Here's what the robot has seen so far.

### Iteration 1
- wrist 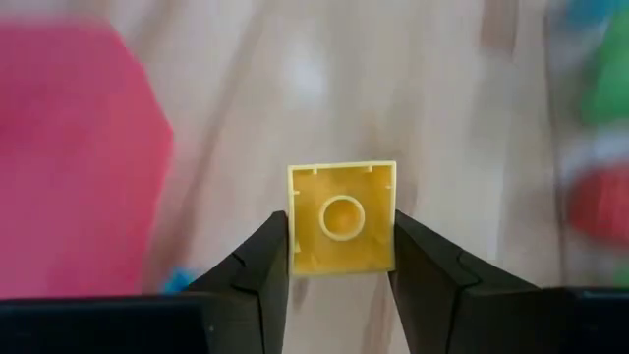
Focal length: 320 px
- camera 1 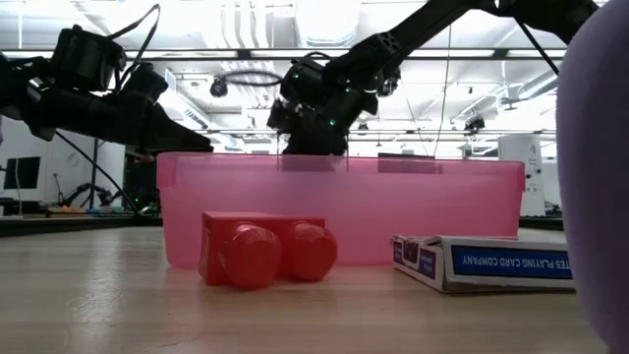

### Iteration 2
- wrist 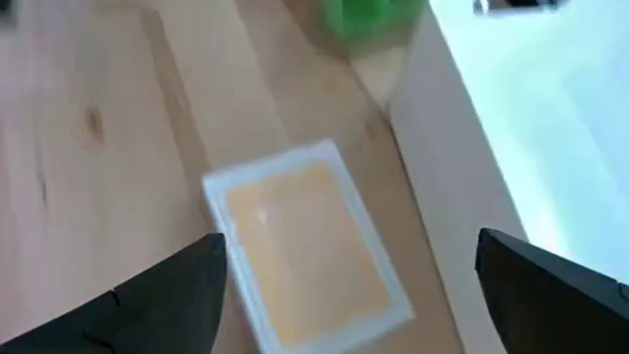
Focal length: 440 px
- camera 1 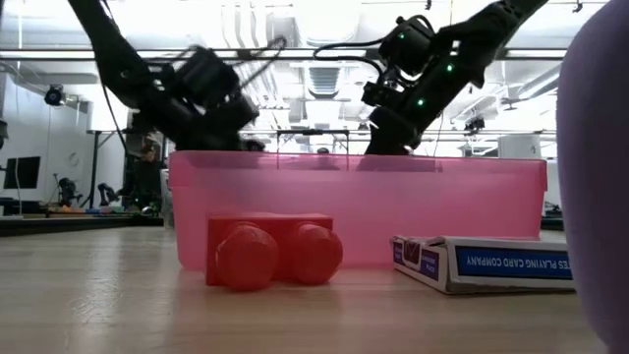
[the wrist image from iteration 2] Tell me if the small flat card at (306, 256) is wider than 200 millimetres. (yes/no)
no
